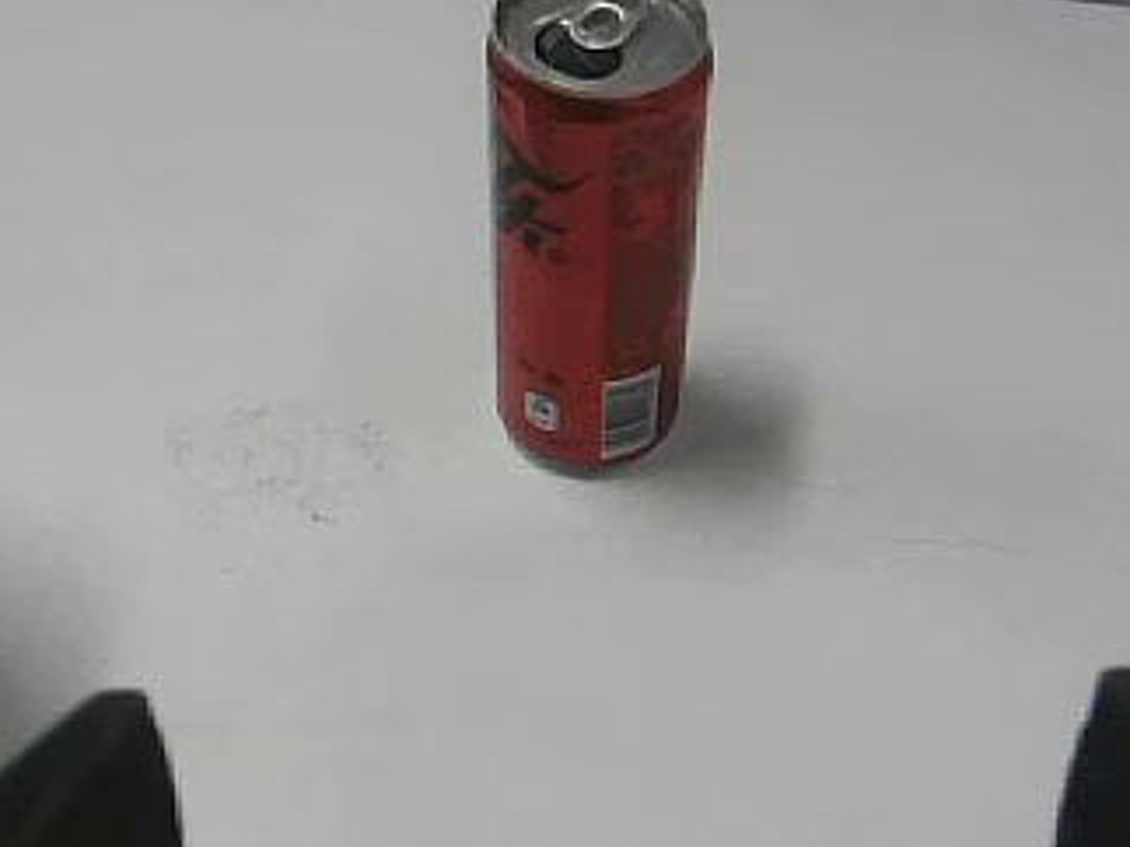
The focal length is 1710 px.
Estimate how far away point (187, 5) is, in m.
0.64
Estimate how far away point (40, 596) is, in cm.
46.5
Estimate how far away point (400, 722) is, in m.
0.44
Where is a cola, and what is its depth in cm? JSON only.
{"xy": [596, 222], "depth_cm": 42.3}
